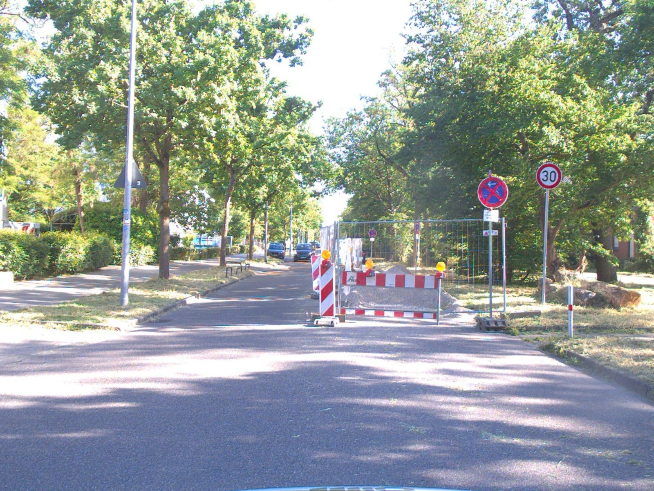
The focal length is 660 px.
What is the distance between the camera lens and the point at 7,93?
83.4 ft

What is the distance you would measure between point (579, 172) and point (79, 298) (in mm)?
15041

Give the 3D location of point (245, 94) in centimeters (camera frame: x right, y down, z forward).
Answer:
(-275, -488, 2240)

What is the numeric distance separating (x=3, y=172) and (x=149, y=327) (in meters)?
17.8

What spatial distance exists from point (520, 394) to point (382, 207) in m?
53.1

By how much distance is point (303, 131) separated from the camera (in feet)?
127

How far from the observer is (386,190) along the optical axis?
55.1 metres

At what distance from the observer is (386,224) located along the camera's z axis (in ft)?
190

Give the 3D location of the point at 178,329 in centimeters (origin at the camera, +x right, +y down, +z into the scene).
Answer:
(-288, 155, 1284)

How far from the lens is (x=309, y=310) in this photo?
16.0 meters

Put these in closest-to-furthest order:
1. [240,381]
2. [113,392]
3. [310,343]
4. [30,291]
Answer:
1. [113,392]
2. [240,381]
3. [310,343]
4. [30,291]

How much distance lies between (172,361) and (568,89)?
57.9 ft

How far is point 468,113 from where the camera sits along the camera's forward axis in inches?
834

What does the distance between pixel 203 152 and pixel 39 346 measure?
1728 cm

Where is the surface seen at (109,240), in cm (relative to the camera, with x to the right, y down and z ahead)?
(-1000, -23, 3040)

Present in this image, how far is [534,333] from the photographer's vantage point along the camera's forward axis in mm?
12231

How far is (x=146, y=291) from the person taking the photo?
20.1 m

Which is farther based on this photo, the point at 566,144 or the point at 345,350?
the point at 566,144

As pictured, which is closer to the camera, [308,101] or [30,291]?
[30,291]

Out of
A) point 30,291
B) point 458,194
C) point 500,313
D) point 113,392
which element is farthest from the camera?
point 458,194

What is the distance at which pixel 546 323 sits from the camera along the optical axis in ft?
41.4

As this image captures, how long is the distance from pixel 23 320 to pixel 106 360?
4.32m

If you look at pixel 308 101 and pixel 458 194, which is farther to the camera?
pixel 308 101
